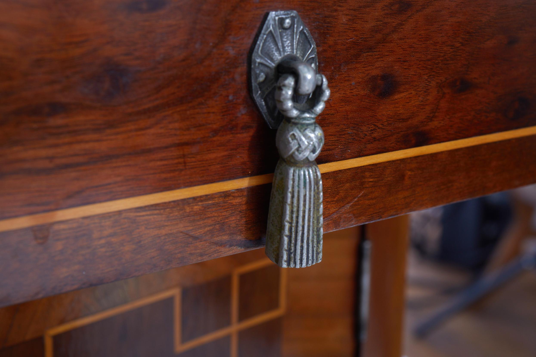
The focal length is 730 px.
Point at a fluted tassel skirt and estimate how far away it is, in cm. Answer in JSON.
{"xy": [296, 216], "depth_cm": 22.8}
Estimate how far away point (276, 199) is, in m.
0.23
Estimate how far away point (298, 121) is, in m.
0.22
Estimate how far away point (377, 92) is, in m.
0.25
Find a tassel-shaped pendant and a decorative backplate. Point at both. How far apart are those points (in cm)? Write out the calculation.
Tassel-shaped pendant: at (294, 135), depth ≈ 22.2 cm
Decorative backplate: at (270, 54), depth ≈ 22.4 cm
Difference in the image plane ≈ 2.6 cm
Depth difference = 22.4 - 22.2 = 0.2 cm
Straight-line distance = √(difference in the image plane² + depth difference²) = √(2.6² + 0.2²) = 2.6 cm
